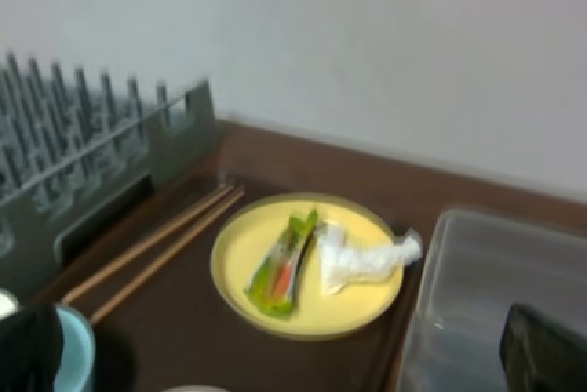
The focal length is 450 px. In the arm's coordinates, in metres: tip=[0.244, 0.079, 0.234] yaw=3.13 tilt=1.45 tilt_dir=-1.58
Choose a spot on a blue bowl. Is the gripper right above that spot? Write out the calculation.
Blue bowl: at (73, 384)
Spot straight below the gripper: below the image
Error right in the image: about -0.149 m
Error up in the image: about 0.128 m
Image right, in the arm's axes = (cos(yaw), sin(yaw)) = (cos(3.13), sin(3.13)) = (-1.000, 0.012)
Image up, in the arm's axes = (-sin(yaw), cos(yaw)) = (-0.012, -1.000)
Move = error right * image right + error up * image up = -0.149 * (-1.000, 0.012) + 0.128 * (-0.012, -1.000) = (0.147, -0.130) m
Target = tip + move = (0.244, 0.079) + (0.147, -0.130) = (0.391, -0.051) m
Distance to move = sqrt(0.147^2 + (-0.130)^2) = 0.196 m
Lined up (within 0.02 m)? 0.196 >= 0.02, so no
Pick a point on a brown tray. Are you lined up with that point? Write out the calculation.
Brown tray: at (174, 338)
Spot straight below the gripper: below the image
Error right in the image: about -0.094 m
Error up in the image: about 0.189 m
Image right, in the arm's axes = (cos(yaw), sin(yaw)) = (cos(3.13), sin(3.13)) = (-1.000, 0.012)
Image up, in the arm's axes = (-sin(yaw), cos(yaw)) = (-0.012, -1.000)
Move = error right * image right + error up * image up = -0.094 * (-1.000, 0.012) + 0.189 * (-0.012, -1.000) = (0.092, -0.190) m
Target = tip + move = (0.244, 0.079) + (0.092, -0.190) = (0.336, -0.111) m
Distance to move = sqrt(0.092^2 + (-0.190)^2) = 0.211 m
Lined up (within 0.02 m)? 0.211 >= 0.02, so no
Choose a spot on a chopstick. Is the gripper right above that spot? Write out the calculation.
Chopstick: at (104, 311)
Spot straight below the gripper: below the image
Error right in the image: about -0.163 m
Error up in the image: about 0.216 m
Image right, in the arm's axes = (cos(yaw), sin(yaw)) = (cos(3.13), sin(3.13)) = (-1.000, 0.012)
Image up, in the arm's axes = (-sin(yaw), cos(yaw)) = (-0.012, -1.000)
Move = error right * image right + error up * image up = -0.163 * (-1.000, 0.012) + 0.216 * (-0.012, -1.000) = (0.160, -0.218) m
Target = tip + move = (0.244, 0.079) + (0.160, -0.218) = (0.404, -0.139) m
Distance to move = sqrt(0.160^2 + (-0.218)^2) = 0.270 m
Lined up (within 0.02 m)? 0.270 >= 0.02, so no
